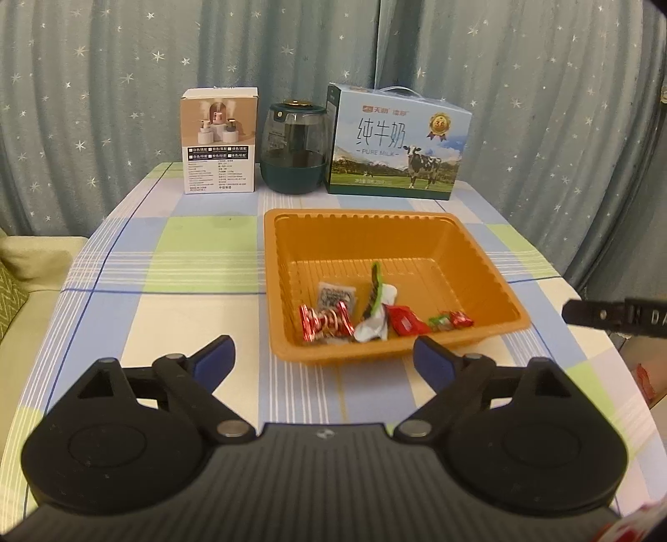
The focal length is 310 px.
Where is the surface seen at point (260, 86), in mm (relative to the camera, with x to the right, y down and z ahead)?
(-158, -437, 666)

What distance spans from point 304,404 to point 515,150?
928mm

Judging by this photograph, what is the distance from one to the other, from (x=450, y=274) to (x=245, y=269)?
28.0 centimetres

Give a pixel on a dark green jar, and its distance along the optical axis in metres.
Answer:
(294, 150), 0.518 metres

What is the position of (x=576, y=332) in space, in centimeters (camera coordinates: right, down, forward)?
(39.1, 10.6, 35.6)

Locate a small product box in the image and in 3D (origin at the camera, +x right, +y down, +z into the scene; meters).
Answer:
[219, 140], at (-0.183, -0.217, 0.493)

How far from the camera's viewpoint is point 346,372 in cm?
29.4

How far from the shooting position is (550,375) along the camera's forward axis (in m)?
0.071

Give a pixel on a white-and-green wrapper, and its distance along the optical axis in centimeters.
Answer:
(377, 300), 33.4 centimeters

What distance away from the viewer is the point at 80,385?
0.065 meters

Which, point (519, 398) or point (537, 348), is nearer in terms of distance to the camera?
point (519, 398)

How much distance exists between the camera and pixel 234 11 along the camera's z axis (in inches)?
19.87

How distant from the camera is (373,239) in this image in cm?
41.8

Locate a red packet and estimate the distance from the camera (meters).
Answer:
(404, 320), 0.324 meters

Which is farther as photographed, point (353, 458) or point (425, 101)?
point (425, 101)

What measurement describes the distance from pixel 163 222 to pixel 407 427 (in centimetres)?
49.5

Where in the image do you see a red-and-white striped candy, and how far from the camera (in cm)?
[323, 321], 29.0 cm

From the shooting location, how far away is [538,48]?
1.888 feet

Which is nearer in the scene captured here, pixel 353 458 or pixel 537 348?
pixel 353 458

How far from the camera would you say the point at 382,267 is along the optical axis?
42.4 centimetres

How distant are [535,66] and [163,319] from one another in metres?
1.072

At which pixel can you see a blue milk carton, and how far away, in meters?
(398, 144), 0.551 meters

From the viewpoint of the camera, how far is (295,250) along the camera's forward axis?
1.328 feet
